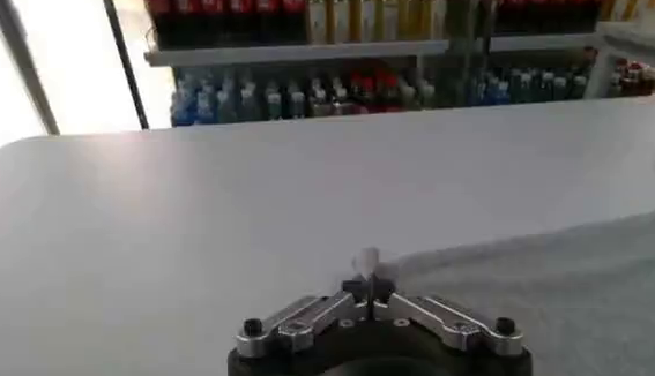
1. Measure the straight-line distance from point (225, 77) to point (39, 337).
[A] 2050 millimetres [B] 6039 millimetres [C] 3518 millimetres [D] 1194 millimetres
[D] 1194 millimetres
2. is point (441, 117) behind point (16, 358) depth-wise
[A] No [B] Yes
[B] Yes
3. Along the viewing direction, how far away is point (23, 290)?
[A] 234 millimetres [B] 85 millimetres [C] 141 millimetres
[A] 234 millimetres
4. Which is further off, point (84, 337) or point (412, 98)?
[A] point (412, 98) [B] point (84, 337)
[A] point (412, 98)
